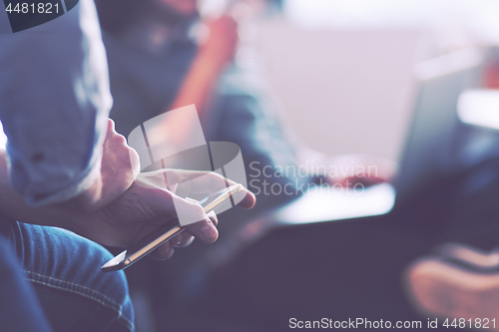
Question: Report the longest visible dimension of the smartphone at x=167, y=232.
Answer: Looks like 14.0 cm.

